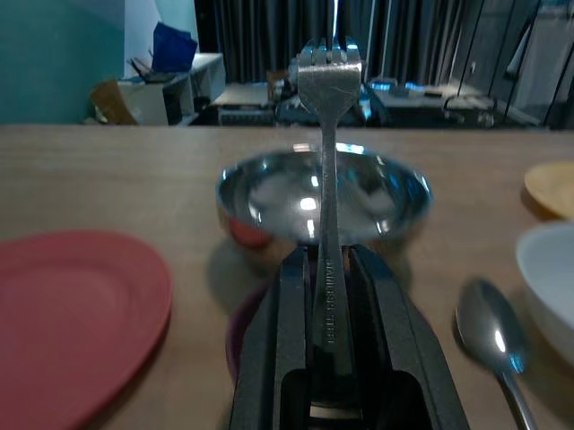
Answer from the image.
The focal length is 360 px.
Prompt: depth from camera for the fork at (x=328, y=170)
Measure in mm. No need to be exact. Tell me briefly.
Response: The fork at (x=328, y=170) sits about 134 millimeters away.

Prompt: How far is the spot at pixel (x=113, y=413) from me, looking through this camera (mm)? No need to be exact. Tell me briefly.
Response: I'd estimate 181 millimeters.

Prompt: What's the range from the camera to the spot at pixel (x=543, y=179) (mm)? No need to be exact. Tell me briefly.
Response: 396 millimeters, roughly.

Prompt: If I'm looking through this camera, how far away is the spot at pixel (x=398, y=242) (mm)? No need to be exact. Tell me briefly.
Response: Approximately 205 millimeters.

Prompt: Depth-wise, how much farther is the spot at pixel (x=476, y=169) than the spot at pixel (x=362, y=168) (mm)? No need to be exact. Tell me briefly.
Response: Something like 147 millimeters.

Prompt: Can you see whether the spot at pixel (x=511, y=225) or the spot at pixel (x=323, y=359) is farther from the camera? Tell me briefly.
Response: The spot at pixel (x=511, y=225) is the more distant one.

